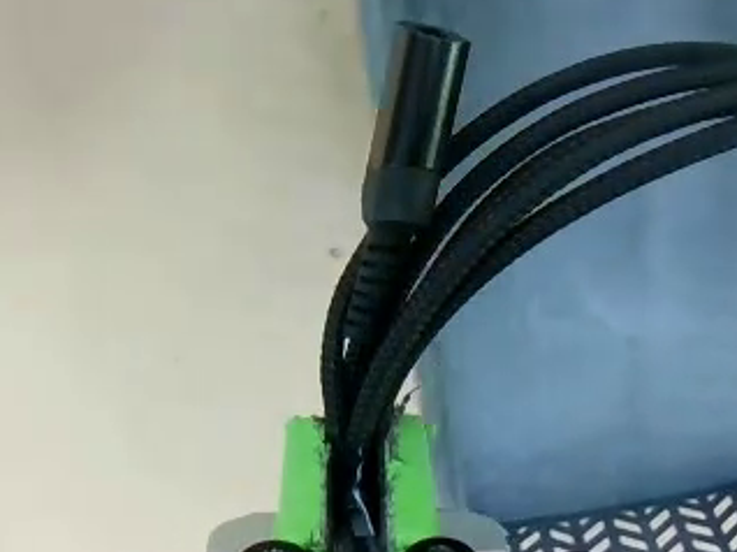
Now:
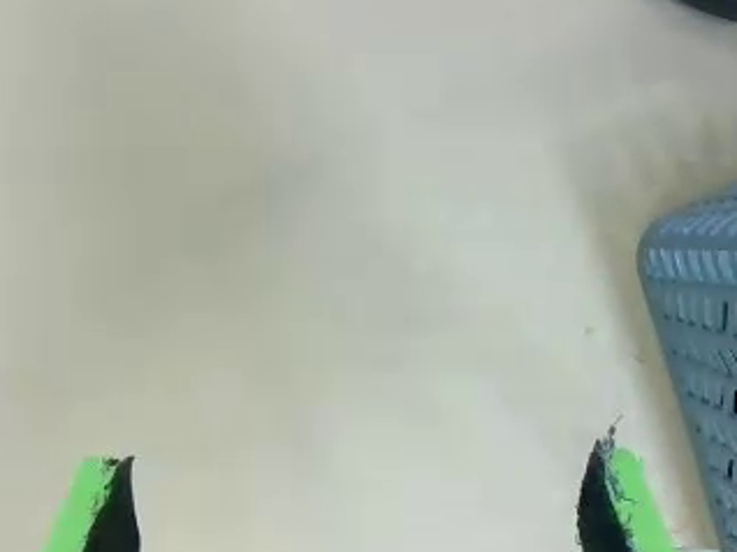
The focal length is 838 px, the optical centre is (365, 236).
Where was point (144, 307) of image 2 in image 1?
out of view
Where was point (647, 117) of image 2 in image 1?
out of view
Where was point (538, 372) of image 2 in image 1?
[262, 45]
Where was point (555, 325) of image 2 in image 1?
[287, 2]
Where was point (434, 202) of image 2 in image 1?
out of view
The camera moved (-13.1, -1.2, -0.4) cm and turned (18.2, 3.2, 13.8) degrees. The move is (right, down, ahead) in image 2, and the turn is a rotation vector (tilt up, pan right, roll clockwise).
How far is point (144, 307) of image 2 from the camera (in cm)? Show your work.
Match in image 1: out of view, so can't triangulate
Estimated depth ≈ 31.0 cm
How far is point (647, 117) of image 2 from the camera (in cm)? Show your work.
Match in image 1: out of view, so can't triangulate
Estimated depth ≈ 32.7 cm
